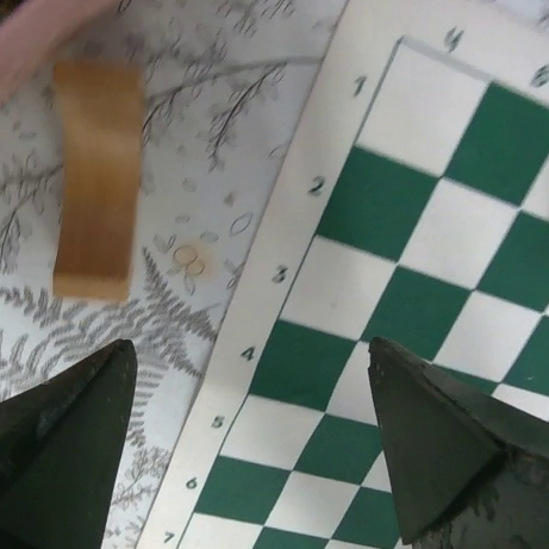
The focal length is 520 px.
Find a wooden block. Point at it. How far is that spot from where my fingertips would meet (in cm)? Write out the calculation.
Where the fingertips would meet: at (251, 351), depth ≈ 14.9 cm
Wooden block: at (99, 88), depth ≈ 15.8 cm
Forward = object depth - fingertip depth = 15.8 - 14.9 = 0.9 cm
Right of the fingertips ≈ -4.7 cm
Down from the fingertips ≈ -8.0 cm
Straight-line distance = √(forward² + right² + down²) = √(0.9² + (-4.7)² + (-8.0)²) = 9.3 cm
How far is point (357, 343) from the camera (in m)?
0.22
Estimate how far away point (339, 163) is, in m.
0.19
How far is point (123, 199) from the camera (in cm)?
18.0
